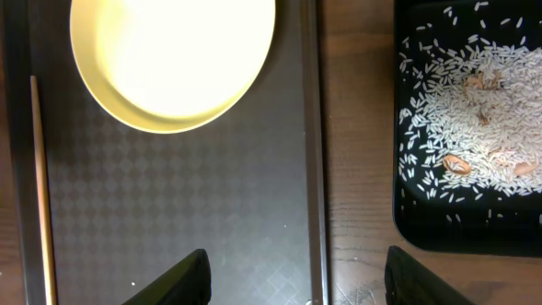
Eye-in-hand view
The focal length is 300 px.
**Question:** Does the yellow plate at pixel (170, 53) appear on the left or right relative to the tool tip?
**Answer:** Left, as far as I can tell.

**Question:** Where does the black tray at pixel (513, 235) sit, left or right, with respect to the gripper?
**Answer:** Easy: right.

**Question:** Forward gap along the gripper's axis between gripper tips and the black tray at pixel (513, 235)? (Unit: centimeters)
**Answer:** Around 10.4 cm to go.

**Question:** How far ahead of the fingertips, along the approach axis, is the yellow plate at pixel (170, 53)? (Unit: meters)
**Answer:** About 0.205 m.

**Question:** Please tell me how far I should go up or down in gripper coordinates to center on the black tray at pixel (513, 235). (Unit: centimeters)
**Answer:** It's 6.5 cm down.

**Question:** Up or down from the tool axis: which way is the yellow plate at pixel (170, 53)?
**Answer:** It's up.

